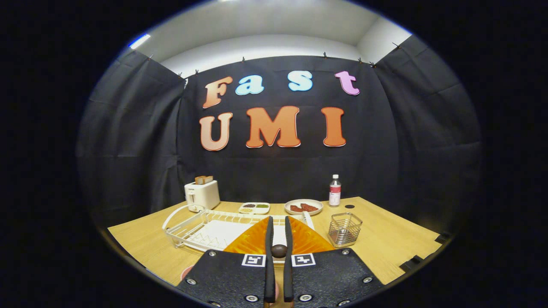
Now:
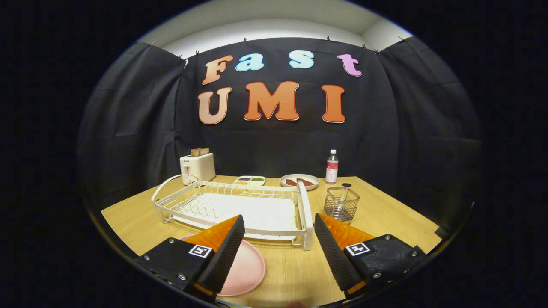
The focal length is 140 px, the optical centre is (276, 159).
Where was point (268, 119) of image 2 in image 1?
[270, 146]
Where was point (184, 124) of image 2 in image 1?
[187, 148]
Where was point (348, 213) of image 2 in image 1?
[352, 236]
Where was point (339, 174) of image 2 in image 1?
[342, 197]
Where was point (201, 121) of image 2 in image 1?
[203, 147]
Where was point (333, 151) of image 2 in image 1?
[335, 176]
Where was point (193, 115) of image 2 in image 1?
[195, 139]
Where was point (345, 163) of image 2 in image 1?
[347, 184]
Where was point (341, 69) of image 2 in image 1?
[339, 88]
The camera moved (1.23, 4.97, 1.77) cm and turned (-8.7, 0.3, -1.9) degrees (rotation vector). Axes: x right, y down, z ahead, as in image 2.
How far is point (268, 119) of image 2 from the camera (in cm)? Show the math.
Same point in image 1: (270, 146)
Lens distortion: too large to triangulate
Depth by eye: about 79.3 cm
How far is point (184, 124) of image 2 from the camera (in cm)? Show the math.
Same point in image 1: (187, 148)
Lens distortion: too large to triangulate
Depth by eye: about 81.2 cm
